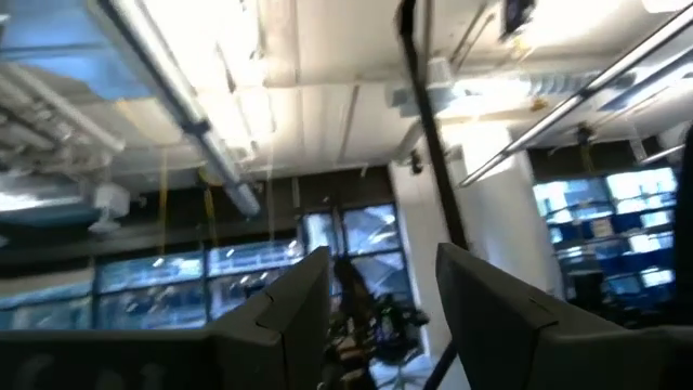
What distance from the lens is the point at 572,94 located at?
364.6 centimetres

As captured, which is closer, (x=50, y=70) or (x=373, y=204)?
(x=50, y=70)

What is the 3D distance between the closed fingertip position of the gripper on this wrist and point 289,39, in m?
2.98

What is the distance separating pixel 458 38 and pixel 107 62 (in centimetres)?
281.6

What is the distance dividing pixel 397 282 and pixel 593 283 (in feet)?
14.27

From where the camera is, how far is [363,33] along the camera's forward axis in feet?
9.30

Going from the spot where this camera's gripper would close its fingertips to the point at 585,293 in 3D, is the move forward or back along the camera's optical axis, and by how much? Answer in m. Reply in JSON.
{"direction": "forward", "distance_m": 0.664}

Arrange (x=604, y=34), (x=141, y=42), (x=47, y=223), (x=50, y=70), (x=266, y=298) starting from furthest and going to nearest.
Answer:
(x=47, y=223) → (x=604, y=34) → (x=50, y=70) → (x=141, y=42) → (x=266, y=298)

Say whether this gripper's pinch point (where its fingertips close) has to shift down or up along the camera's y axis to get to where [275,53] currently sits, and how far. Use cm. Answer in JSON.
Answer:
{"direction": "up", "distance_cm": 121.8}

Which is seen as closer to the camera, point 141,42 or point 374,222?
point 141,42

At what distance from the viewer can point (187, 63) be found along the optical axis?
107.33 inches

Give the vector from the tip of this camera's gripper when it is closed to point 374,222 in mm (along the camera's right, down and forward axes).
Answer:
(354, 335, 5144)

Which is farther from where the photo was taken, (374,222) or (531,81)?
(374,222)

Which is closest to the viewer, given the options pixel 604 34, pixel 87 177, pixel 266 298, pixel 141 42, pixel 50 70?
pixel 266 298

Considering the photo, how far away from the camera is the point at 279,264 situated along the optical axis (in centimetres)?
482.6

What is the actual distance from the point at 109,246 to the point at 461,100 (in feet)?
15.86

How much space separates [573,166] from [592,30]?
2558 mm

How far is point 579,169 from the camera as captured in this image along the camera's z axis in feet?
17.09

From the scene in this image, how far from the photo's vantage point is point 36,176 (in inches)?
149.56

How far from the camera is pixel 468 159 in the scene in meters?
4.90

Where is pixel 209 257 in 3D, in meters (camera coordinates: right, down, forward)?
(-1.913, 0.796, 4.774)

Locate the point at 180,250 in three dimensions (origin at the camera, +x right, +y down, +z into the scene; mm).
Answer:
(-2308, 707, 4759)

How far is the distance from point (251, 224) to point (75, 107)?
250.6 centimetres

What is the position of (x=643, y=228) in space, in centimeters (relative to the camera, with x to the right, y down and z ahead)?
(415.8, 41.2, 490.8)

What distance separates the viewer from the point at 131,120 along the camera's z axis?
3437 mm

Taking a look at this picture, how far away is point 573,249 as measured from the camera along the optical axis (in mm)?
4806

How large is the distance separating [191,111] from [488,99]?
304.2cm
